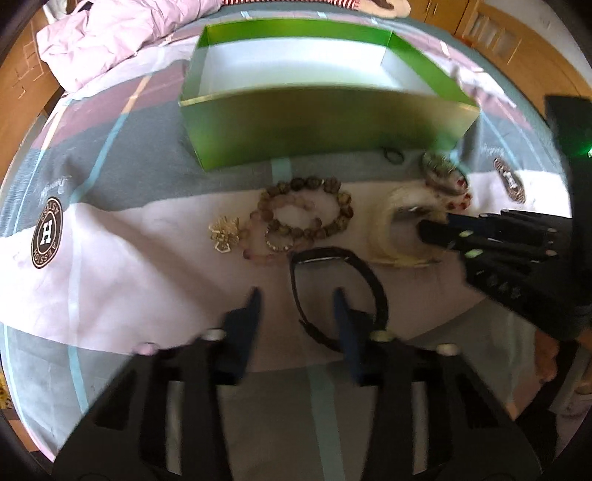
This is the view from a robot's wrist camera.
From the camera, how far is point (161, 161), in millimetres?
176 mm.
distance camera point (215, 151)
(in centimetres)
Depth: 15.7 cm.
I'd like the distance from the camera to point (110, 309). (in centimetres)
It's about 12.4 cm away.
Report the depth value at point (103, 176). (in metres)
Around 0.167 m.
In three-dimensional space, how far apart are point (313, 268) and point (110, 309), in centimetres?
About 16.0 cm.
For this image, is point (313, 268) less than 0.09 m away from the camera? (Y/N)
N
